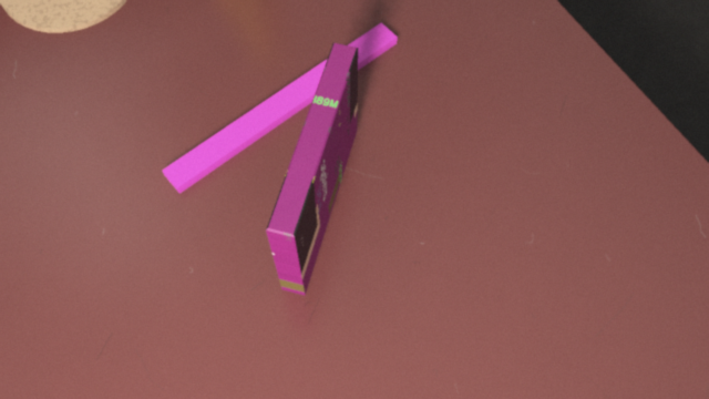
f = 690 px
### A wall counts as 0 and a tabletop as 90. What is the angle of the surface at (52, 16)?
90 deg

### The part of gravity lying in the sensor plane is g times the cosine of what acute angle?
63 deg

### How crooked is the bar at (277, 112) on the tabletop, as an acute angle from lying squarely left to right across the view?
41 deg

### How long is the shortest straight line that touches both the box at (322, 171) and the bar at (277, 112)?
24 mm

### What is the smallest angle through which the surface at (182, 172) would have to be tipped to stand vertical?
90 deg

